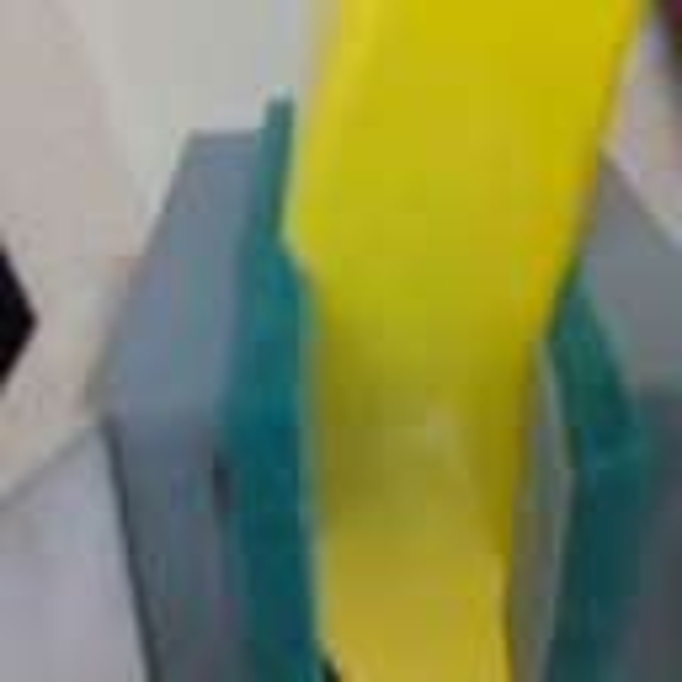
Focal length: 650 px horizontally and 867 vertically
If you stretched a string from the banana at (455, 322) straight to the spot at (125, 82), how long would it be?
12.7 cm
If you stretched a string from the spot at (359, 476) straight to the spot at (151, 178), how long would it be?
12.3 cm
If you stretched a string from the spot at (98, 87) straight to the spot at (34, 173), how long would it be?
2.4 cm
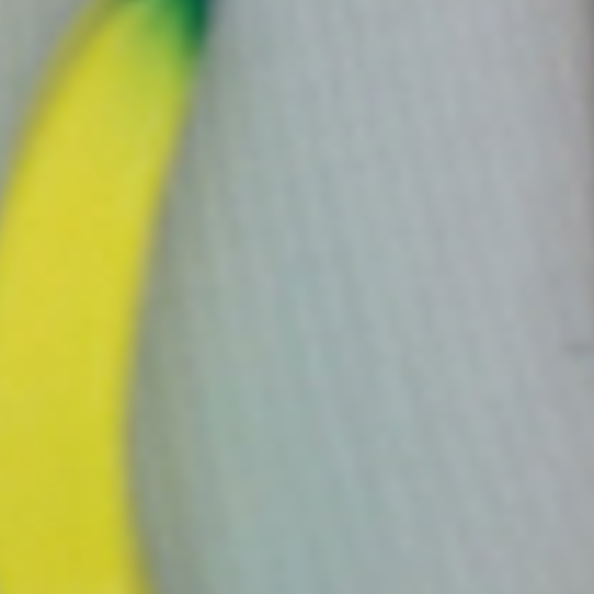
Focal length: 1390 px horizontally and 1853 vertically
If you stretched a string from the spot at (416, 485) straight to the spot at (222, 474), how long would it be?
3.2 cm
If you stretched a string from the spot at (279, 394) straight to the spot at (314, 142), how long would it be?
3.1 cm
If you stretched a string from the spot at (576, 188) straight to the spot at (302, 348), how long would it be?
4.6 cm
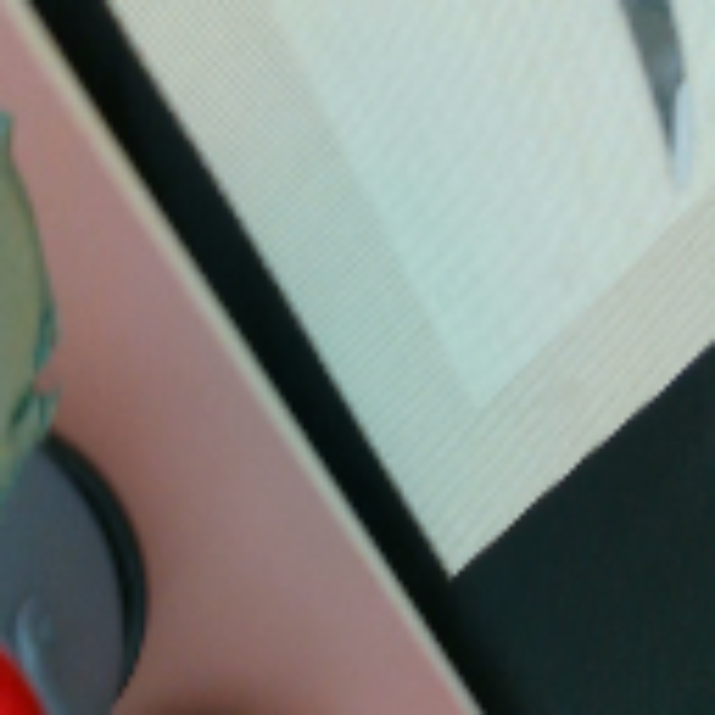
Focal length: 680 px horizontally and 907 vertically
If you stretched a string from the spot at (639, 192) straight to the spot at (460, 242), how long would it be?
6.1 cm
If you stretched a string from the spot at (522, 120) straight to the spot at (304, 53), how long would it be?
7.4 cm
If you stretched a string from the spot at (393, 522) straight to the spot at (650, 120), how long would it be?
14.4 cm
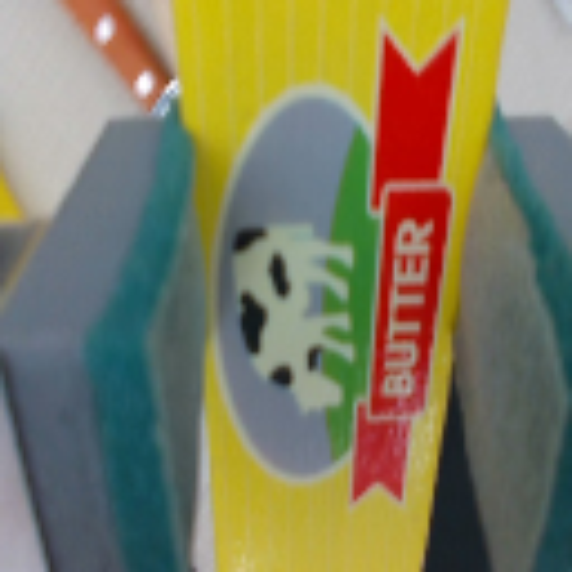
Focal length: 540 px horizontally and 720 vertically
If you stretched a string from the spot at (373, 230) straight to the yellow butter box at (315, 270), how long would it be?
1.0 cm
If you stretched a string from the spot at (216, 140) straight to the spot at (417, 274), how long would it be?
3.6 cm
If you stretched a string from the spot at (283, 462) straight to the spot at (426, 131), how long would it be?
5.1 cm
